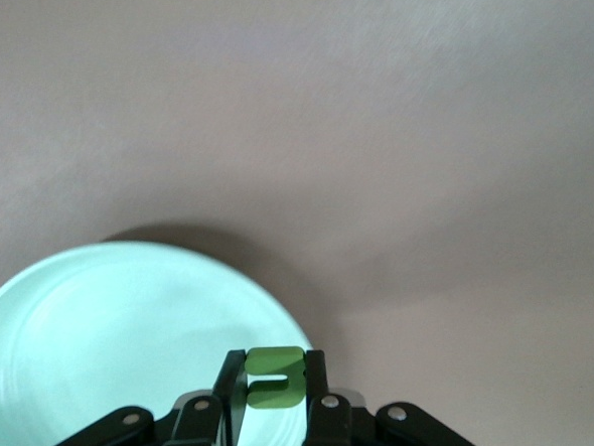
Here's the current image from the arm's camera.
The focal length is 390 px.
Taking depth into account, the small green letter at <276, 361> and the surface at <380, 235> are 10.3 cm apart.
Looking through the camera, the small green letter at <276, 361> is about 14.4 cm away.
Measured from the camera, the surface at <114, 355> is 22.8 cm away.
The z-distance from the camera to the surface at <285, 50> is 19.6 cm.
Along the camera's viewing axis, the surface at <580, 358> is 23.9 cm out.
